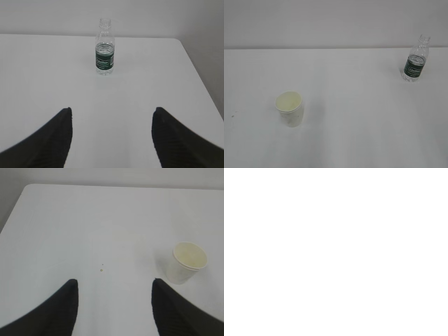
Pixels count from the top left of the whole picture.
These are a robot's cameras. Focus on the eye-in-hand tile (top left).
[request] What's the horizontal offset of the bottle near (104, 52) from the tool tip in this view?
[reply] Should be 1.3 centimeters left.
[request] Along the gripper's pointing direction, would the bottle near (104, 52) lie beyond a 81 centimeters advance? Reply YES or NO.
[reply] NO
